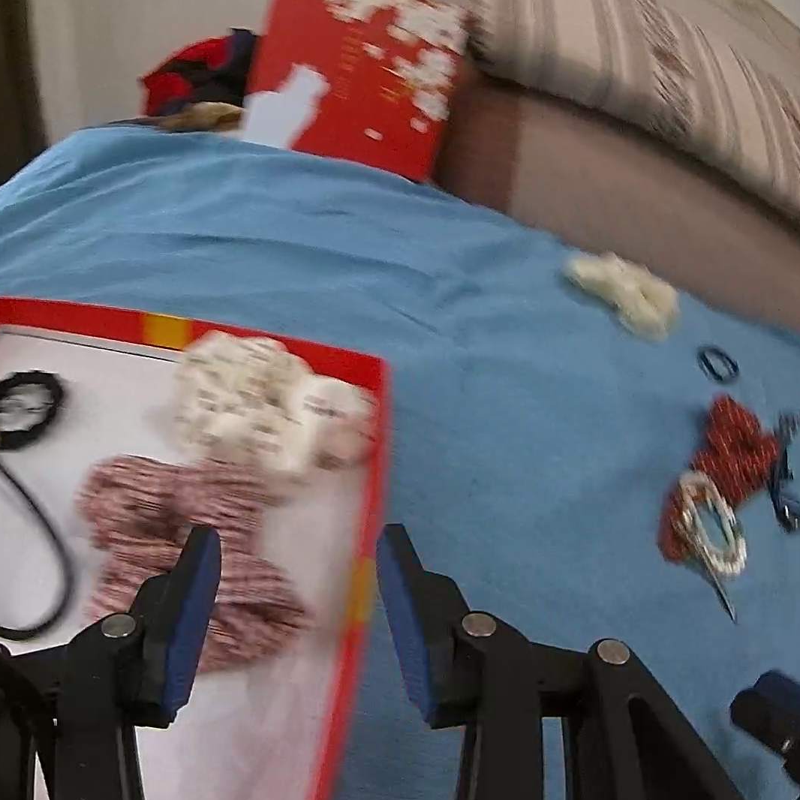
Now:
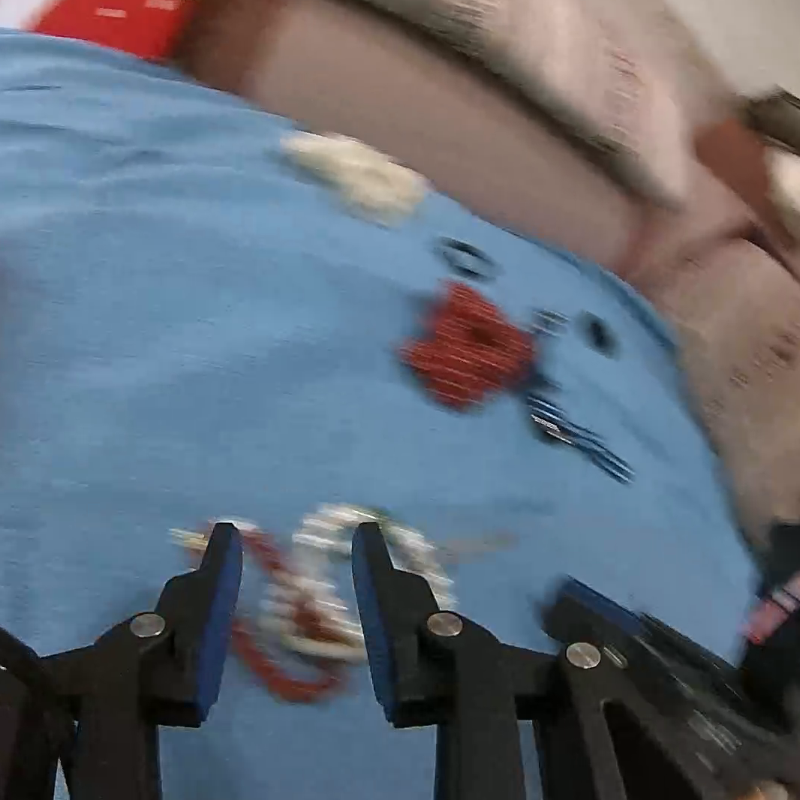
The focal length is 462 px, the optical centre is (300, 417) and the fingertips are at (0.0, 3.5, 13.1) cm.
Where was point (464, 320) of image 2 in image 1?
[735, 434]
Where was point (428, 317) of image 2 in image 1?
[707, 432]
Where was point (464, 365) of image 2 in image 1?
[737, 473]
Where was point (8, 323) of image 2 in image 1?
[432, 463]
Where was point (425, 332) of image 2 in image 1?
[706, 446]
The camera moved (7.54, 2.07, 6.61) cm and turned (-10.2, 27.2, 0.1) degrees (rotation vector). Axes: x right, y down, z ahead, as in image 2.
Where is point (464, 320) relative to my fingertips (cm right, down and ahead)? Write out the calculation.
In image 1: (735, 434)
Lens distortion: too large to triangulate
Estimated depth ≈ 26.3 cm
Right of the camera ≈ 9.9 cm
Down from the camera ≈ -5.9 cm
From the fingertips = (right, down, depth) − fingertips = (9.9, -5.9, 26.3) − (0.0, 3.5, 13.1) = (9.9, -9.4, 13.2) cm
Would the fingertips close on that exact spot? no
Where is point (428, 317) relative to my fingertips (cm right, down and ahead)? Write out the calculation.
In image 1: (707, 432)
Lens distortion: too large to triangulate
Estimated depth ≈ 26.9 cm
Right of the camera ≈ 7.8 cm
Down from the camera ≈ -6.1 cm
From the fingertips = (right, down, depth) − fingertips = (7.8, -6.1, 26.9) − (0.0, 3.5, 13.1) = (7.8, -9.6, 13.8) cm
Would the fingertips close on that exact spot? no
